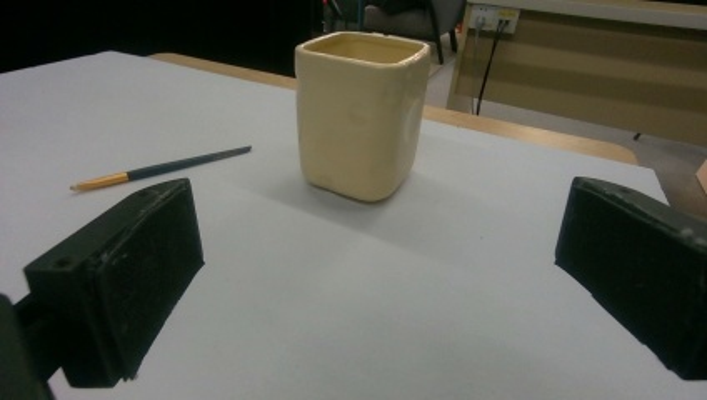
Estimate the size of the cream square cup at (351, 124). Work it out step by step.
True size ≈ 13.4 cm
Opposite edges: (340, 194), (367, 33)
Apparent size = √((367 - 340)² + (194 - 33)²) = 163 px
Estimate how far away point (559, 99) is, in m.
1.360
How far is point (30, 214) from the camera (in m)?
0.269
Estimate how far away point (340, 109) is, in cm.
24.8
